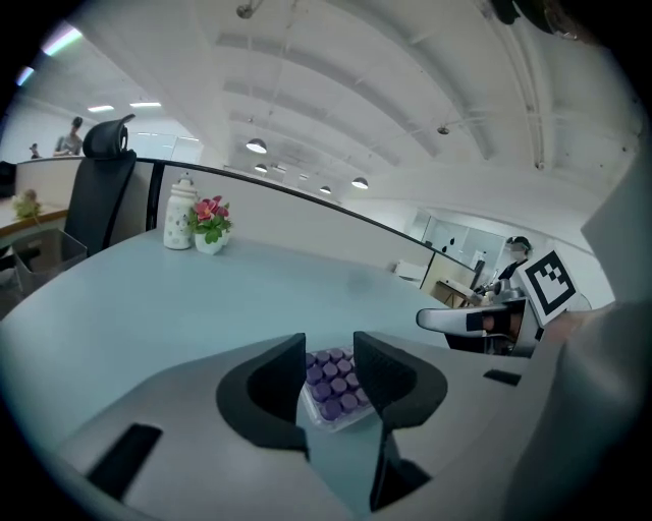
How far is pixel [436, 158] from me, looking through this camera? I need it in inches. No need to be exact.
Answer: 124 in
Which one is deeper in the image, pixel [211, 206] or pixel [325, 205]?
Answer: pixel [325, 205]
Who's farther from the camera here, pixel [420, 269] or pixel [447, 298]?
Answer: pixel [447, 298]
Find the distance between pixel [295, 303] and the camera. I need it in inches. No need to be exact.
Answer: 12 in
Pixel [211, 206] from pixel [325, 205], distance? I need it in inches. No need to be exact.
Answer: 19 in
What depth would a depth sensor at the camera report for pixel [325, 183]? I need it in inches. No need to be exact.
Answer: 240 in
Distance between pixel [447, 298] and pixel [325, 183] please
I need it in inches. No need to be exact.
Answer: 241 in
